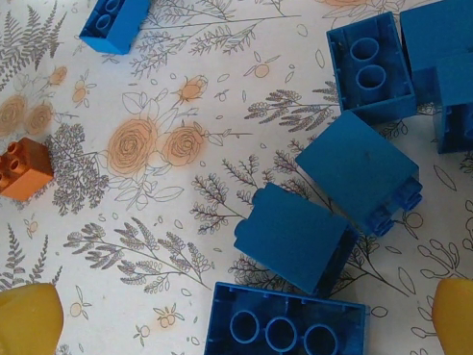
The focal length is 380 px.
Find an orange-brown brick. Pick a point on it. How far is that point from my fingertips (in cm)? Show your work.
Where the fingertips would meet: pixel (247, 300), depth: about 9.3 cm
Orange-brown brick: pixel (23, 169), depth: about 25.3 cm
Forward = object depth - fingertip depth = 25.3 - 9.3 = 16.0 cm
Right of the fingertips: about -15.0 cm
Down from the fingertips: about -2.7 cm
Straight-line distance = sqrt(forward^2 + right^2 + down^2) = sqrt(16.0^2 + (-15.0)^2 + (-2.7)^2) = 22.1 cm
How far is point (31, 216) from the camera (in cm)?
26.3
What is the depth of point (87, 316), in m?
0.214
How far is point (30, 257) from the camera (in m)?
0.249
